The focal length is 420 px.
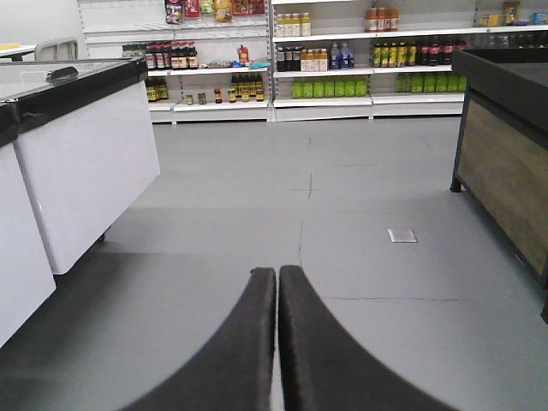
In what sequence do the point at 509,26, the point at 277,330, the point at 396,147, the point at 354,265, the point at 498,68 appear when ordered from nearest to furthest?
the point at 277,330
the point at 498,68
the point at 354,265
the point at 396,147
the point at 509,26

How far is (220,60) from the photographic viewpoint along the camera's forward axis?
419.8 cm

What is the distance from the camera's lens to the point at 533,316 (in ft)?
4.782

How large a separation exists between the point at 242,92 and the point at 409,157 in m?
1.816

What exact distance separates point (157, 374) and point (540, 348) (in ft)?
3.889

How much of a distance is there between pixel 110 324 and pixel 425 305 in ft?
3.711

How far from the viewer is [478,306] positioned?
1.517 metres

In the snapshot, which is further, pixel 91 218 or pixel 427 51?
pixel 427 51

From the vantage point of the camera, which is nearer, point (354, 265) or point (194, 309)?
point (194, 309)

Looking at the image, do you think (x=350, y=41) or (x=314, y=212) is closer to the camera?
(x=314, y=212)

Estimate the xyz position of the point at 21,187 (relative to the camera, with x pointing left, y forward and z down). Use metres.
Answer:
(0.625, 1.066, -0.010)

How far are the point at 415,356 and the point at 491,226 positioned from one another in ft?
3.197

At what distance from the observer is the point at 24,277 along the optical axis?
1.071 m

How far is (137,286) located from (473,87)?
1.783 meters

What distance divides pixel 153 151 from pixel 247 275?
686mm

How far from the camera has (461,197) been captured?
232.0cm

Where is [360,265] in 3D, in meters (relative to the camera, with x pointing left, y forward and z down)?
(-0.366, 1.779, 0.311)

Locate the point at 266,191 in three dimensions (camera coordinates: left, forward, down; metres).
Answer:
(0.036, 2.522, -0.003)

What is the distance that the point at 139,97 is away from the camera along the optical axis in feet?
5.663

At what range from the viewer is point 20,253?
1.062 m

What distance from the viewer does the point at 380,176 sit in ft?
8.661

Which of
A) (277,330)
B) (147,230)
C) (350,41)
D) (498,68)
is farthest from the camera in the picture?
(350,41)

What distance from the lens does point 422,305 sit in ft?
5.044
